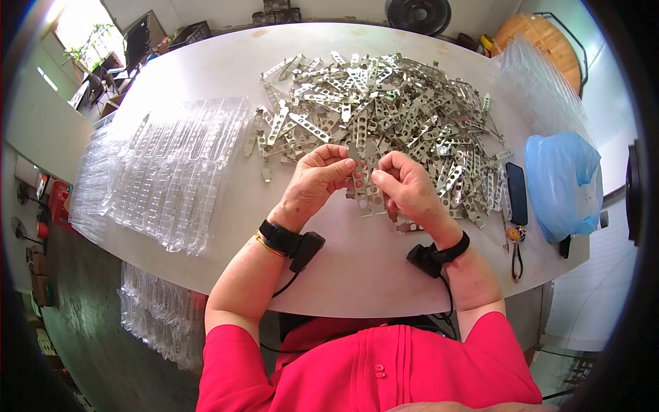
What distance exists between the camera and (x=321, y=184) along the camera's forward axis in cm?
31.0

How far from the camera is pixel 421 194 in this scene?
26.6 centimetres

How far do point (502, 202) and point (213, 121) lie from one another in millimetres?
705

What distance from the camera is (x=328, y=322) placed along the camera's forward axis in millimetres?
394

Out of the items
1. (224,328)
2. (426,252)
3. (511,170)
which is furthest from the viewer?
(511,170)

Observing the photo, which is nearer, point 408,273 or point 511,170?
point 408,273

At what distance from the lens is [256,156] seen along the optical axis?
43.1cm

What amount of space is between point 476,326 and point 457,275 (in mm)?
107

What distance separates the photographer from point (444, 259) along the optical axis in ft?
0.903

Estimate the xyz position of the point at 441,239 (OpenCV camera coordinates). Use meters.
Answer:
(0.179, 0.069, 0.272)

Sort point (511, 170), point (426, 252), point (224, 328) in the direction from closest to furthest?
1. point (224, 328)
2. point (426, 252)
3. point (511, 170)

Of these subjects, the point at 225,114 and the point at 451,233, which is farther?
the point at 225,114

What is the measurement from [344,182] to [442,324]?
383 mm

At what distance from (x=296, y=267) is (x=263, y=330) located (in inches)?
19.06

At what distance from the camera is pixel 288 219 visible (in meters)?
0.312

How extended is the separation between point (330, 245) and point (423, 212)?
17.1cm

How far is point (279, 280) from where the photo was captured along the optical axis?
326 mm

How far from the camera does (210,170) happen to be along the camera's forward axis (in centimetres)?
38.5

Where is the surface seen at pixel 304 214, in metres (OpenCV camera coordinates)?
(-0.026, 0.032, 0.324)

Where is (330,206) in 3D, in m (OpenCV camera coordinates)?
(0.018, 0.025, 0.391)

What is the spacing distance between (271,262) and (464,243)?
300 millimetres

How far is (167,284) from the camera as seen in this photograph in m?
0.498
